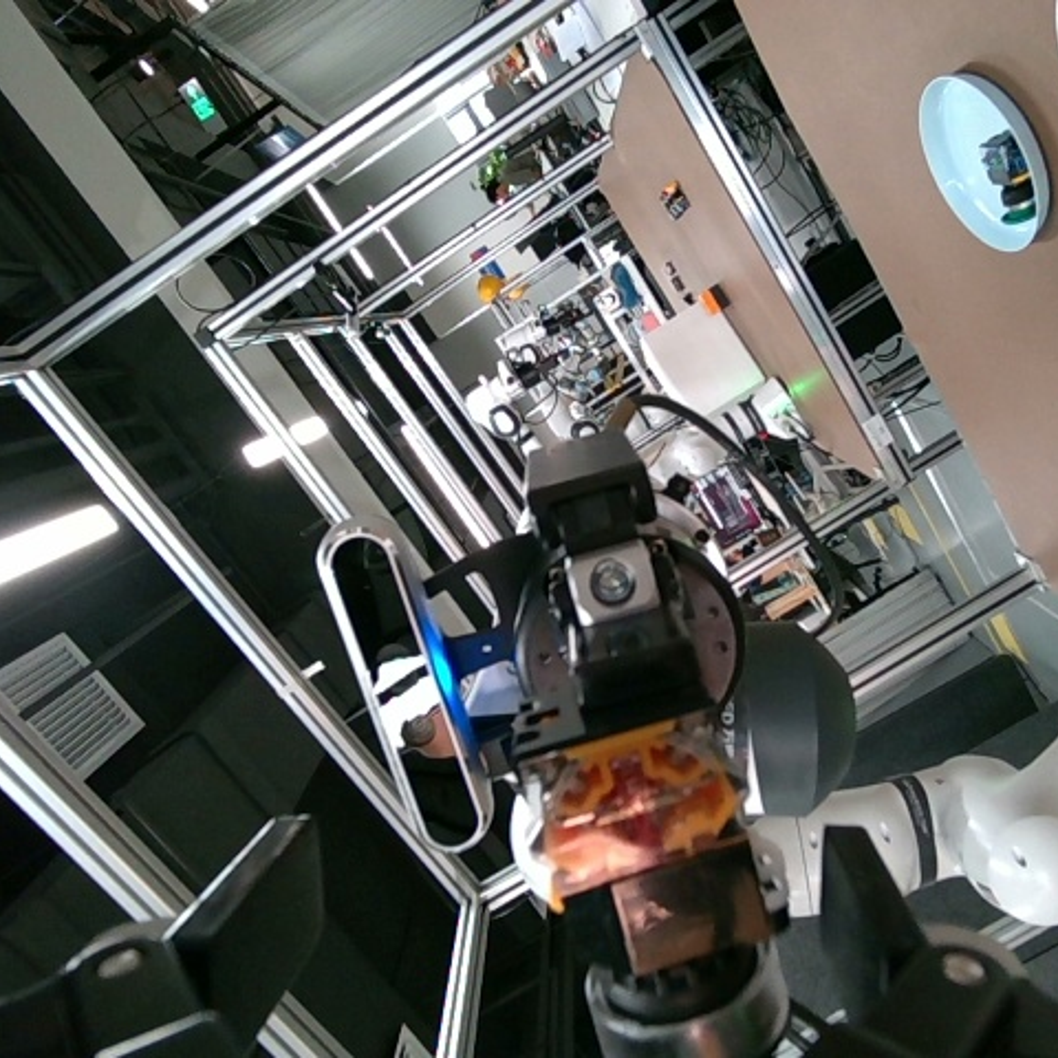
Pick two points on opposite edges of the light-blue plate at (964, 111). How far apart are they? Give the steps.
Actual size ≈ 17.9 cm
Edge pixels: (945, 78), (1028, 245)
Size in the image = √((1028 - 945)² + (245 - 78)²) = 186 px
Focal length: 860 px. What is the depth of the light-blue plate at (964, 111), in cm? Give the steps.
Depth = focal length · actual size / size in the image = 860 · 17.9 / 186 = 82.8 cm
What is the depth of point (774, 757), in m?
0.413
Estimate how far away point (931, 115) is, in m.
0.859
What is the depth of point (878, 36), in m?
0.903
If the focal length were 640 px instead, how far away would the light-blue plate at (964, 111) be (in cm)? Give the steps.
Depth = focal length · actual size / size in the image = 640 · 17.9 / 186 = 61.6 cm
